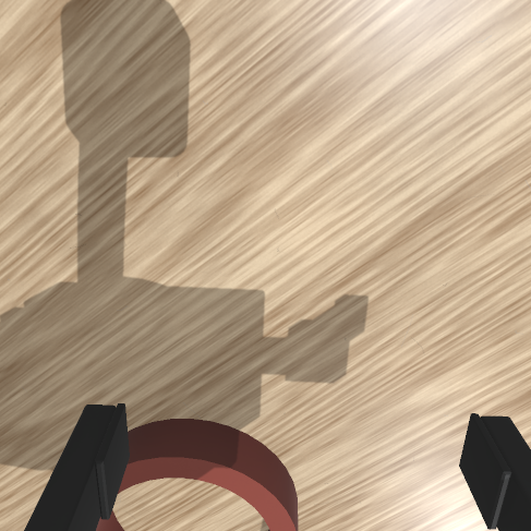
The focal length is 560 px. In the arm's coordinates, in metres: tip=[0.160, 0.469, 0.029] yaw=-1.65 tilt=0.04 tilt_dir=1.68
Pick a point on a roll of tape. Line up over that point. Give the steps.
Roll of tape: pixel (213, 463)
Spot straight below the gripper: (293, 278)
Gap right in the image ≈ -0.027 m
Gap up in the image ≈ -0.068 m
Image right, in the arm's axes = (cos(yaw), sin(yaw)) = (cos(-1.65), sin(-1.65)) = (-0.079, -0.997)
Image up, in the arm's axes = (-sin(yaw), cos(yaw)) = (0.997, -0.079)
Move = gap right × image right + gap up × image up = -0.027 × (-0.079, -0.997) + (-0.068) × (0.997, -0.079) = (-0.066, 0.032) m
New position = tip + move = (0.160, 0.469) + (-0.066, 0.032) = (0.094, 0.501) m
Length of the move = √((-0.066)² + 0.032²) = 0.073 m
Lined up before the move (within 0.02 m)? 0.073 ≥ 0.02, so no
